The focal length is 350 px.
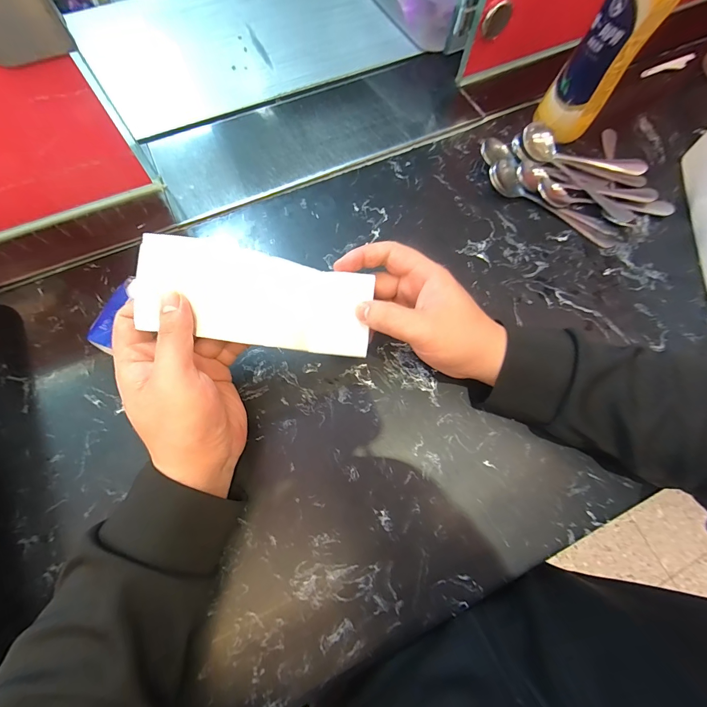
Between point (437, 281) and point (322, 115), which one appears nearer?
point (437, 281)

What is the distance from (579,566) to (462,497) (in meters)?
1.415

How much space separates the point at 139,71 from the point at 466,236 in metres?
0.476

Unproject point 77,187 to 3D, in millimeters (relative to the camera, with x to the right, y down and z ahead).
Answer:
(-292, -175, 356)

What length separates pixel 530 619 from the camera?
26.2cm

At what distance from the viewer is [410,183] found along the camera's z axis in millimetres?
414

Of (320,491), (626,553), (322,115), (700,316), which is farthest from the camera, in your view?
(626,553)

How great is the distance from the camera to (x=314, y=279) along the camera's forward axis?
0.951 ft

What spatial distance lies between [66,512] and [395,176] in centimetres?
47.6

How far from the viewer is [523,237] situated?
399 millimetres

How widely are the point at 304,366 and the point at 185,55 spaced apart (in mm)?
472

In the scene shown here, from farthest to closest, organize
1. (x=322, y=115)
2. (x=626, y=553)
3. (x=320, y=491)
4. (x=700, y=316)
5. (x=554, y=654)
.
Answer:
1. (x=626, y=553)
2. (x=322, y=115)
3. (x=700, y=316)
4. (x=320, y=491)
5. (x=554, y=654)

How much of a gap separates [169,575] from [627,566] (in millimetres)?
1691

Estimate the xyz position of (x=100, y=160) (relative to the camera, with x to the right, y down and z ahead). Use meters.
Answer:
(-0.259, -0.197, 0.345)

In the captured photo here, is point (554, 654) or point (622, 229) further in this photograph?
point (622, 229)

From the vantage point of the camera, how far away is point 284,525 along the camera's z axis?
0.302 meters

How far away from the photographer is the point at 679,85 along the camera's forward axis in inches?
19.39

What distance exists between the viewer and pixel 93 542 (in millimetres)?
225

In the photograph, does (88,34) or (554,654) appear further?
(88,34)

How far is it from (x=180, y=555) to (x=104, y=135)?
0.377 metres

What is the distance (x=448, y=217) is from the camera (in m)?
0.404

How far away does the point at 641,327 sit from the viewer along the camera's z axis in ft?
1.215

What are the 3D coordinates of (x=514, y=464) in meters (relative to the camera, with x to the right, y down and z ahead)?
(0.147, 0.101, 0.323)
